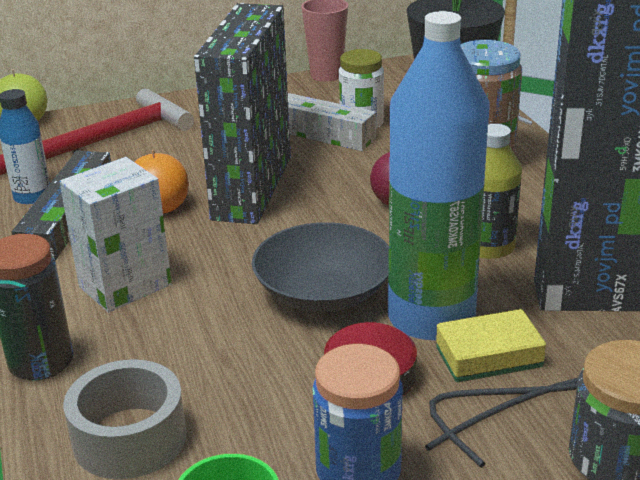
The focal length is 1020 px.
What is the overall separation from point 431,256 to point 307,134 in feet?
1.543

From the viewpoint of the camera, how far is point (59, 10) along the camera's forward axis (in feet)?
4.849

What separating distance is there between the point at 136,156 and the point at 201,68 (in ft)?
0.932

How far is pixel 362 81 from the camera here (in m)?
1.341

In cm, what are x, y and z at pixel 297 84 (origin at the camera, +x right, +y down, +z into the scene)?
(-3.4, -23.3, 153.1)

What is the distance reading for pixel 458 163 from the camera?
89.4cm

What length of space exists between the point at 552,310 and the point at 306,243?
269 mm

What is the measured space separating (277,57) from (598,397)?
1.983 ft

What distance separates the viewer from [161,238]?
105.3cm

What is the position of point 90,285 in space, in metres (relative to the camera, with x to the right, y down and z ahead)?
(-0.238, 0.047, 1.060)

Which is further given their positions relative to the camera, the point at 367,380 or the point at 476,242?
the point at 476,242

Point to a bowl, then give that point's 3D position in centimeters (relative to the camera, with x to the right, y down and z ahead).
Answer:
(322,266), at (0.3, 2.9, 110.0)

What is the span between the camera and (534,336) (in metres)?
0.948

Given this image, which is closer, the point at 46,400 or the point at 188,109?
the point at 46,400

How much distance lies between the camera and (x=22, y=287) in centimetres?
89.8

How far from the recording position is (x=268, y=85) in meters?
1.182

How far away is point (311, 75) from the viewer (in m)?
1.548

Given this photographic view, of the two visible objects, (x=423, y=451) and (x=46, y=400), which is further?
(x=46, y=400)
